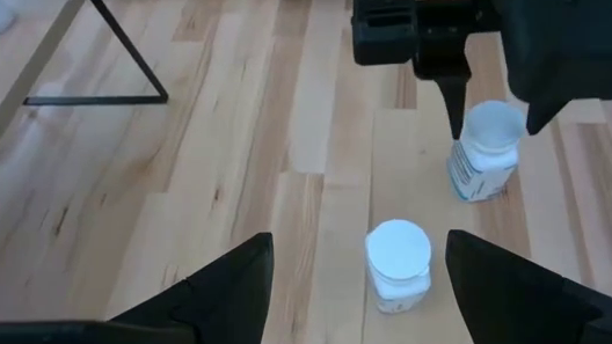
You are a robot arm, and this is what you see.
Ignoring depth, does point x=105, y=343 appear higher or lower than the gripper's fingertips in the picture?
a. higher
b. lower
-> b. lower
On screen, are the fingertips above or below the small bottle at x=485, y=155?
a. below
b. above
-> a. below
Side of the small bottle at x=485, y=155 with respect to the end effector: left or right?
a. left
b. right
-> b. right
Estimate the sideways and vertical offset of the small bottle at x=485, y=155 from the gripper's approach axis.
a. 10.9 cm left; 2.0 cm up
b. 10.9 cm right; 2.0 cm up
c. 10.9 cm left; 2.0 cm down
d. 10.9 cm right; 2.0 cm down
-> d. 10.9 cm right; 2.0 cm down
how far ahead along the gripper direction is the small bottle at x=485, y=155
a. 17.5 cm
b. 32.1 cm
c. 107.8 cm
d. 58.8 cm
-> a. 17.5 cm
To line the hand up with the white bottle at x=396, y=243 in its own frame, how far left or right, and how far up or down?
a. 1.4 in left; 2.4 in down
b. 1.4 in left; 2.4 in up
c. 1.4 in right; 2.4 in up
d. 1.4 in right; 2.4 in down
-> d. 1.4 in right; 2.4 in down
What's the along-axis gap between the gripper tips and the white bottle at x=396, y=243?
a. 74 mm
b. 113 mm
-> b. 113 mm
